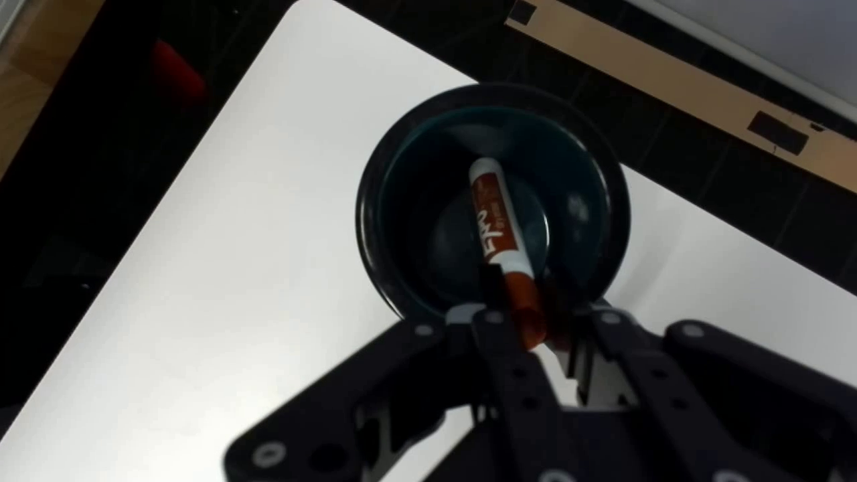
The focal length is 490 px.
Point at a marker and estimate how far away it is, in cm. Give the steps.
Position in the image: (493, 210)
Opposite edges: (485, 260), (524, 247)
Size in pixels = sqrt((524 - 485)^2 + (260 - 247)^2) = 41 px
Physical size ≈ 1.6 cm
Distance = focal length * physical size / size in pixels = 490 * 1.6 / 41 = 19.1 cm
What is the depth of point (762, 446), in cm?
10.1
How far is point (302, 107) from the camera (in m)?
0.283
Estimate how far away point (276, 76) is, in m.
0.285
